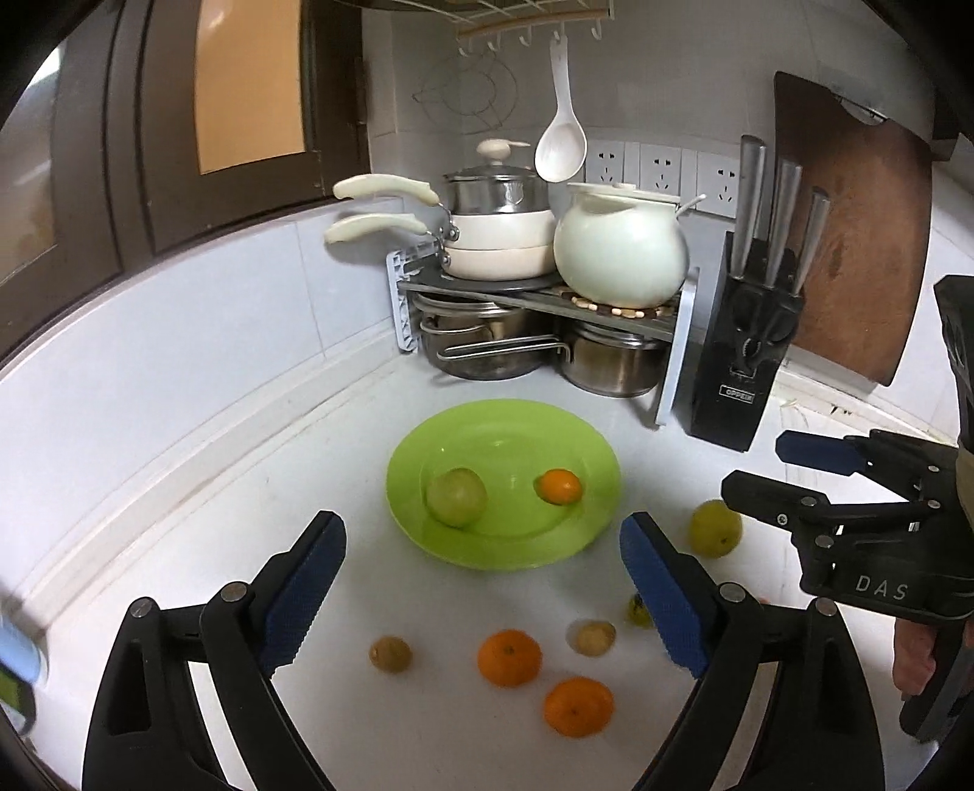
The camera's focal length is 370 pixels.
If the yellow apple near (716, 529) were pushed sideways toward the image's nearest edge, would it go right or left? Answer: right
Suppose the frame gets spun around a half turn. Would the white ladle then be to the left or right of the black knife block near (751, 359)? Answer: right
